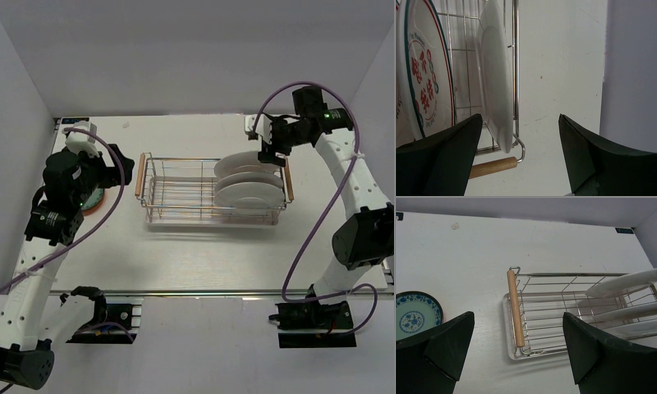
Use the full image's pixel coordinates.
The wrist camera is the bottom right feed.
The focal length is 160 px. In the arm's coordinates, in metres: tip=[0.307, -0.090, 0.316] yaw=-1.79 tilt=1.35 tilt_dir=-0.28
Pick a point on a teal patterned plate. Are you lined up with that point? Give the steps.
Teal patterned plate: at (414, 316)
Going straight down, the gripper lands at: (490, 353)
Offset right in the picture ≈ -0.190 m
Offset up in the picture ≈ 0.075 m
Picture right, in the arm's axes = (cos(yaw), sin(yaw)) = (cos(-1.79), sin(-1.79)) = (-0.217, -0.976)
Picture up, in the arm's axes = (-sin(yaw), cos(yaw)) = (0.976, -0.217)
Move = offset right · picture right + offset up · picture up = -0.190 · (-0.217, -0.976) + 0.075 · (0.976, -0.217) = (0.114, 0.169) m
New position = tip + move = (0.307, -0.090) + (0.114, 0.169) = (0.421, 0.079) m
Length of the move = √(0.114² + 0.169²) = 0.204 m
Lined up (within 0.02 m)? 0.204 ≥ 0.02, so no
